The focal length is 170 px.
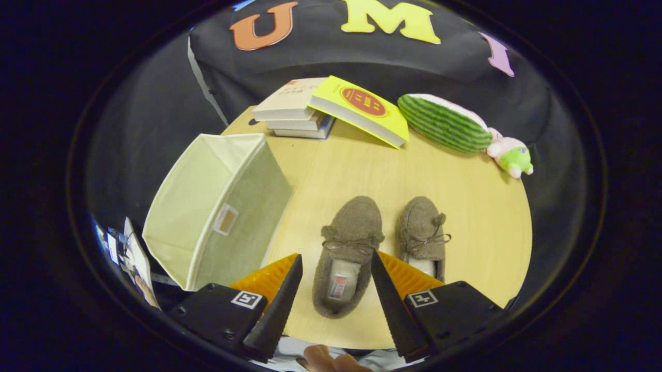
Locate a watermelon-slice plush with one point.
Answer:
(445, 124)

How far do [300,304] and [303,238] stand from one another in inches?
6.05

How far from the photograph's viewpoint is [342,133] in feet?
1.484

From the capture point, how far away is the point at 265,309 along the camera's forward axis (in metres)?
0.064

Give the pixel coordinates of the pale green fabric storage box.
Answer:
[217, 206]

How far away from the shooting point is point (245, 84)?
55.5cm

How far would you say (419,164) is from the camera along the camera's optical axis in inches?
15.05

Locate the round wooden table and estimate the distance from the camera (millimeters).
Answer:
[466, 206], 314 millimeters

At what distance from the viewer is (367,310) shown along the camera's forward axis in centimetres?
23.4

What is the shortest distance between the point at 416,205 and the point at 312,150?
303 millimetres

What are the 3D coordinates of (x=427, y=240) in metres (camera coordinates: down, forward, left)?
(0.075, 0.202, -0.125)

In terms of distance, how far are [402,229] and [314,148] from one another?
319mm

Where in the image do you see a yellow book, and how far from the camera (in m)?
(362, 108), 0.359 m

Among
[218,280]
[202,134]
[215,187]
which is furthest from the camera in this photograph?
[215,187]

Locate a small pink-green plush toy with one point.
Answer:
(511, 155)

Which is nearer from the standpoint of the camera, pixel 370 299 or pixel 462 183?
pixel 370 299

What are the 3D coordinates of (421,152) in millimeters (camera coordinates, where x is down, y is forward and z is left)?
(-125, 401, -225)

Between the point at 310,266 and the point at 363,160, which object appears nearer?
the point at 310,266

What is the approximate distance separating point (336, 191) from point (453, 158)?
0.348 metres

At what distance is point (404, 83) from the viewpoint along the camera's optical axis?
479 millimetres

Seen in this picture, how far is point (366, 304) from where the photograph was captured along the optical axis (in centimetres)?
24.1

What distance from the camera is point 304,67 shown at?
48.3 cm
